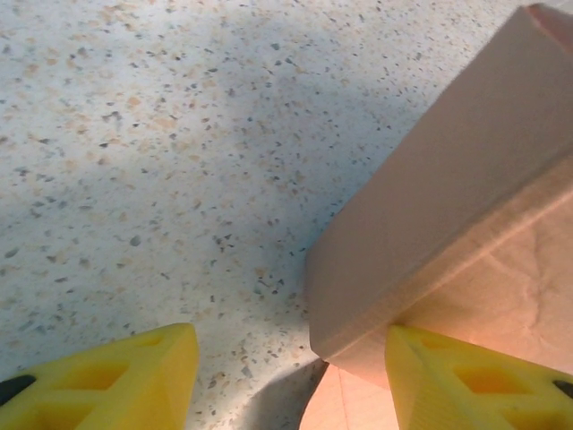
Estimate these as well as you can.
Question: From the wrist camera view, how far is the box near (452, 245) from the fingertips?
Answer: ~49 mm

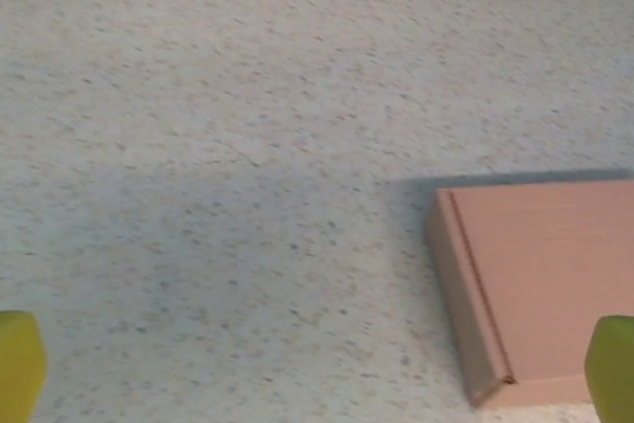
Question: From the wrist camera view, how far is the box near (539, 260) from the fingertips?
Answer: ~219 mm

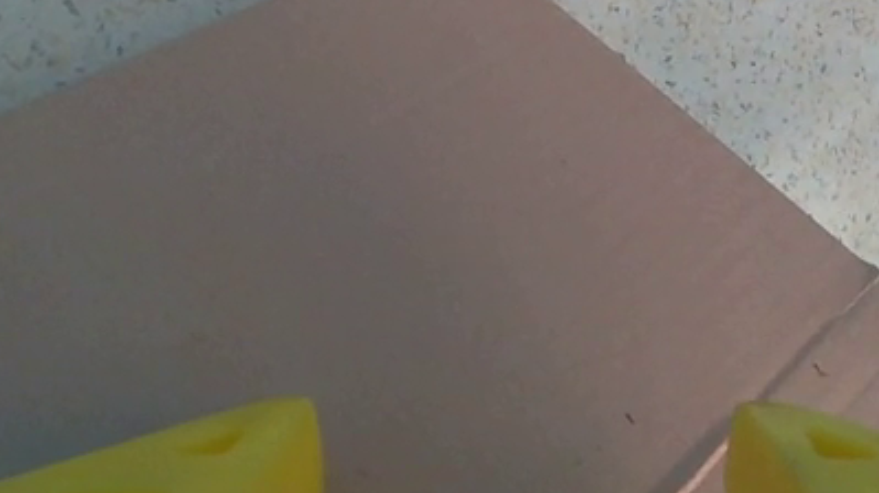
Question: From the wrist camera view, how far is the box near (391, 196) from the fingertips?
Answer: ~46 mm

